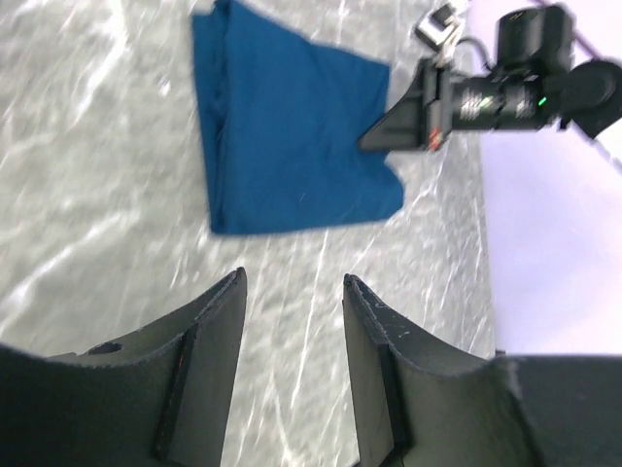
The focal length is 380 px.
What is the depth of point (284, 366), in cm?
38.6
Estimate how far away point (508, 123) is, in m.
0.412
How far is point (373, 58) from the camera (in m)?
0.481
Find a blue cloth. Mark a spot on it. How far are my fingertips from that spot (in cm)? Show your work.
Where the fingertips would meet: at (294, 281), depth ≈ 14.9 cm
Blue cloth: at (288, 104), depth ≈ 37.9 cm
Forward = object depth − fingertip depth = 37.9 − 14.9 = 23.0 cm
Right of the fingertips ≈ -1.5 cm
Down from the fingertips ≈ -14.9 cm
Distance = √(forward² + right² + down²) = √(23.0² + (-1.5)² + (-14.9)²) = 27.4 cm
